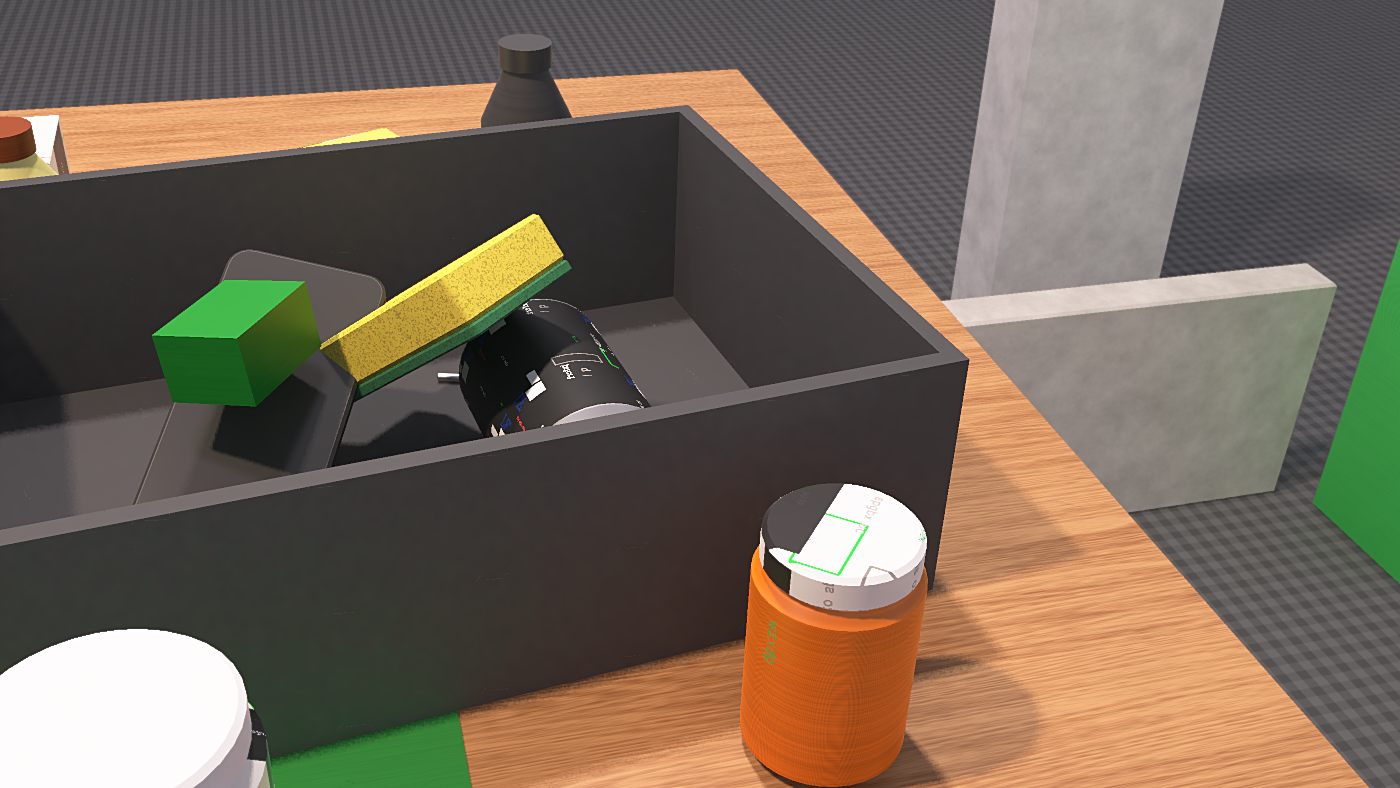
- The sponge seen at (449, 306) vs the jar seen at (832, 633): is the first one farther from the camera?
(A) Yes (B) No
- A
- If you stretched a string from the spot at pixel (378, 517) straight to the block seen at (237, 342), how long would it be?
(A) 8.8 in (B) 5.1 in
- B
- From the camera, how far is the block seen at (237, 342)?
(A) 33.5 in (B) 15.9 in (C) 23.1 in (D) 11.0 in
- C
